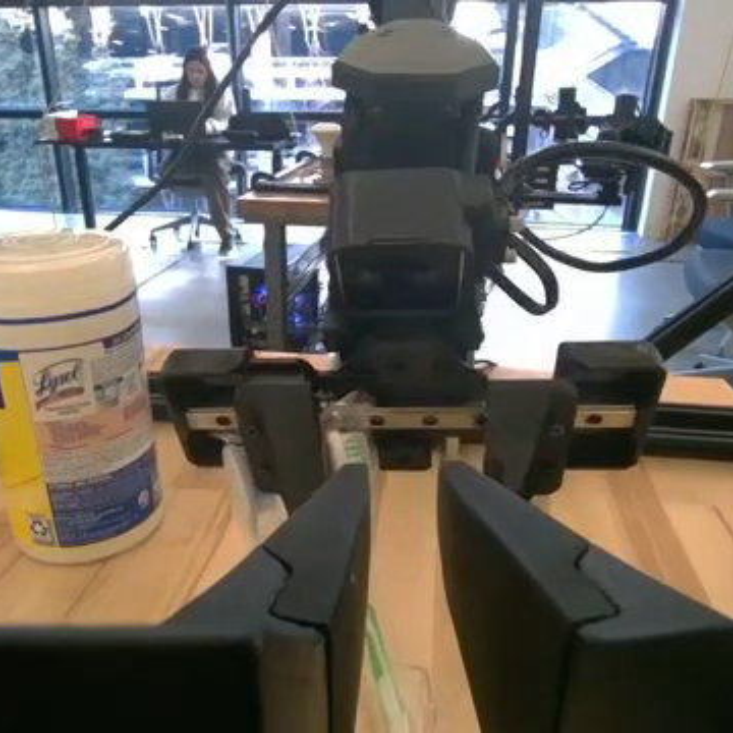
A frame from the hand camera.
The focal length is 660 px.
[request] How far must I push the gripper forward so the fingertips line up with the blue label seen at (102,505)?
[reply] The blue label seen at (102,505): 294 millimetres.
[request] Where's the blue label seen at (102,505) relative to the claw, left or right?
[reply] I'd say left.
